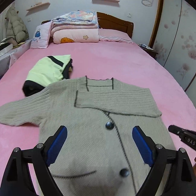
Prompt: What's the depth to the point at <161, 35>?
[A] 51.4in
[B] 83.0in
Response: [A]

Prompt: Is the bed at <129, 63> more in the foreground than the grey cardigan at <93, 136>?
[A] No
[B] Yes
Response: [A]

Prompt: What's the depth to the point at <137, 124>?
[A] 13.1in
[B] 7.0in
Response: [A]

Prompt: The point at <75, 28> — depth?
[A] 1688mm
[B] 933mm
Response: [B]

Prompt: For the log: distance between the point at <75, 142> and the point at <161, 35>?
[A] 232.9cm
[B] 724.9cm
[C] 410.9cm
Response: [A]

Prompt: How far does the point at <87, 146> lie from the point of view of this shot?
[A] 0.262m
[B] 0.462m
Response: [A]

